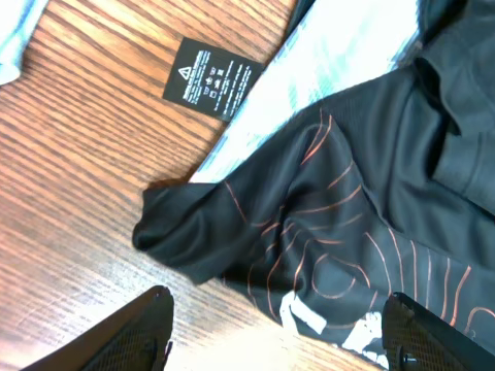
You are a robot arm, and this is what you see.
Operator: How much should the hand move in the plane at right angles to the fingers to point right at the black care tag at pixel (213, 76)? A rough figure will do. Write numbers in words.
Robot: thirty millimetres to the left and fifty millimetres up
Operator: gripper to the black garment at pixel (422, 191): go left or go right?
Robot: right
Operator: I want to know how far the black garment at pixel (422, 191) is from the camera. A rough figure will do. Write numbers in words.
Robot: one hundred seventy-six millimetres
